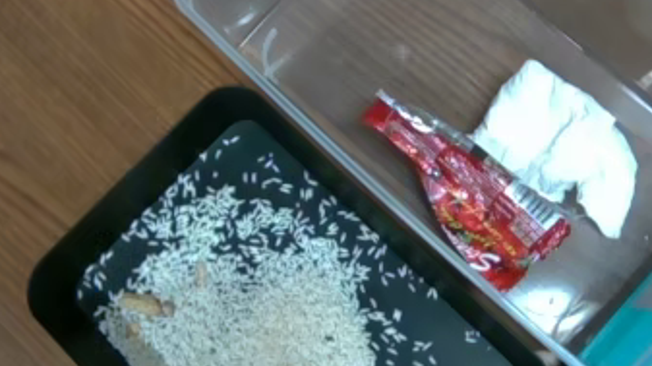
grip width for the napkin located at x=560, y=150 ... 2.6 inches
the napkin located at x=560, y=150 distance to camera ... 14.5 inches
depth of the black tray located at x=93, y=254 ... 16.1 inches
